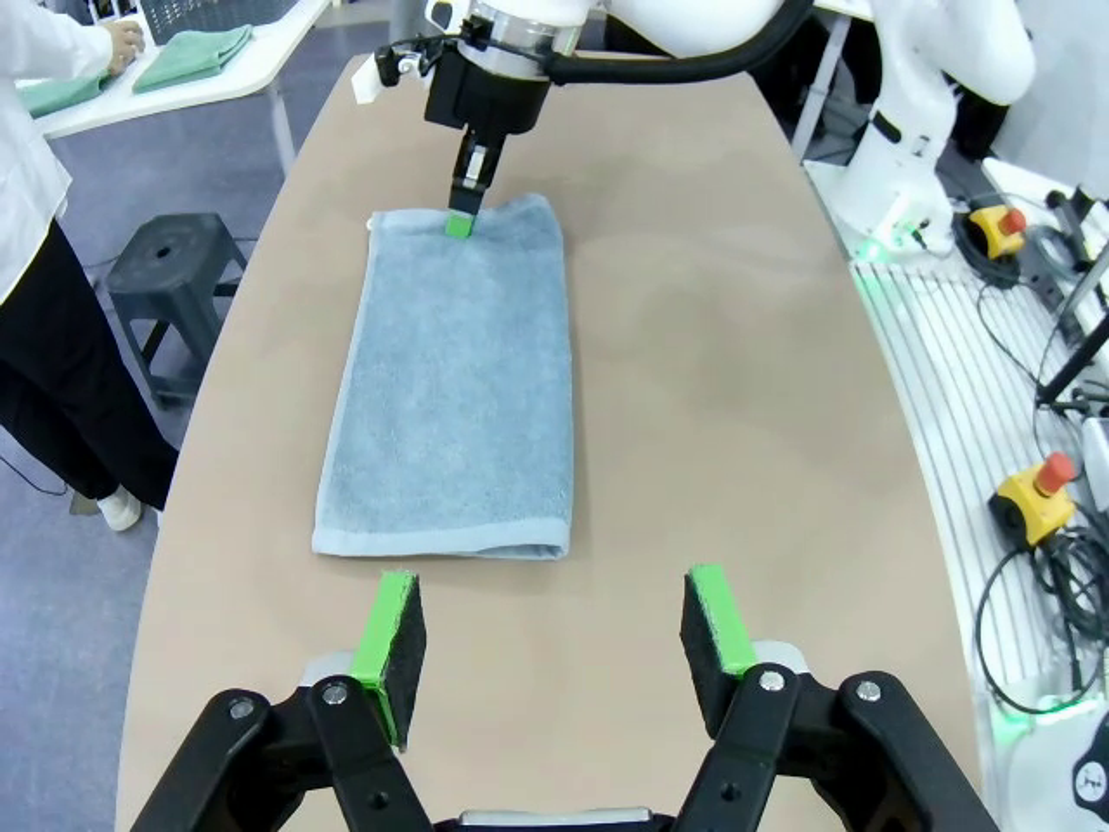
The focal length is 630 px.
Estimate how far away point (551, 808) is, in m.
0.32
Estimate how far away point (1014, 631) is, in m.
0.52
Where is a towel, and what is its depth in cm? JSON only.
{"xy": [447, 460], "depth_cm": 44.2}
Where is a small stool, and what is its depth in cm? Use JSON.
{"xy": [163, 281], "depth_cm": 116.2}
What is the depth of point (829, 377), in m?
0.51
